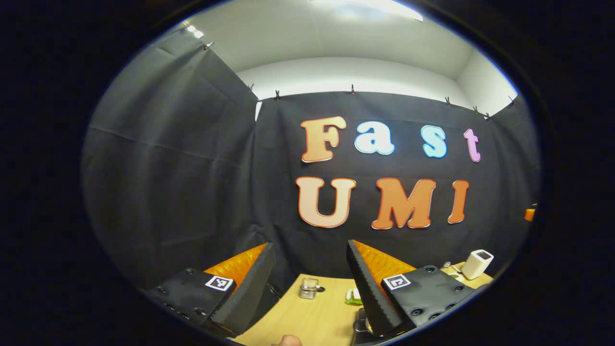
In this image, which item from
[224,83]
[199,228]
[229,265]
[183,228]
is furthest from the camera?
[224,83]

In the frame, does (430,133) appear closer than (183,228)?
No

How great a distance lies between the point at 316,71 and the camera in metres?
2.10

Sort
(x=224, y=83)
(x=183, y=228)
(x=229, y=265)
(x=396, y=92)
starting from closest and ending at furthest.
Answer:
1. (x=229, y=265)
2. (x=183, y=228)
3. (x=224, y=83)
4. (x=396, y=92)

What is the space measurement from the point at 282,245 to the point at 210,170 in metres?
0.64

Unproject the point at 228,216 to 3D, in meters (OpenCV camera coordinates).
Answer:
(-0.381, 0.224, 0.655)

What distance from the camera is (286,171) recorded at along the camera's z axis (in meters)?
0.94

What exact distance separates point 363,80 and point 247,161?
2231 mm

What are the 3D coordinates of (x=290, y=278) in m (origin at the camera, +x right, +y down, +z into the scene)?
(-0.110, 0.806, 0.826)

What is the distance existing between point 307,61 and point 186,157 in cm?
303.8

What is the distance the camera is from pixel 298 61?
2256mm

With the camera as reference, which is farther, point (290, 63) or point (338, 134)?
point (290, 63)

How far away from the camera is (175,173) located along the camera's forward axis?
1.289ft

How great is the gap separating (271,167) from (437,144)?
1.08 m

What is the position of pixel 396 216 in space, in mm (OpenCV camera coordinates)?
(477, 247, 699)

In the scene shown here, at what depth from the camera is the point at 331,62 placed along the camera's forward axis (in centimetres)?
206.8

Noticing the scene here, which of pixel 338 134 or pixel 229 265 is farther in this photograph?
pixel 338 134

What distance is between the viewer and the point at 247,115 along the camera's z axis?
0.89 meters

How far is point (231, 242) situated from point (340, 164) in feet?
2.46

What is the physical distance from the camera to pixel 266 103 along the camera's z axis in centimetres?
109.5

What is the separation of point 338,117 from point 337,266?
1.04 m

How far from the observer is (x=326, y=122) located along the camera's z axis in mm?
929

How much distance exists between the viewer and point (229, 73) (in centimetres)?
63.5
